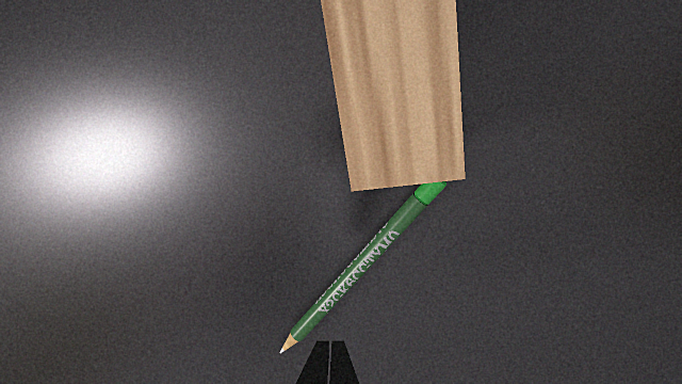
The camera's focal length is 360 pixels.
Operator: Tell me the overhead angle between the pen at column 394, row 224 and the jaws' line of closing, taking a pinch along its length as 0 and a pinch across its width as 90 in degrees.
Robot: ~54 degrees.
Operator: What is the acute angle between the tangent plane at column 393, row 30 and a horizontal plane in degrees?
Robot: ~0 degrees.
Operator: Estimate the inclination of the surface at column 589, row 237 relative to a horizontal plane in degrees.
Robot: ~0 degrees.
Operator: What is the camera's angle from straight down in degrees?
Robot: ~21 degrees.
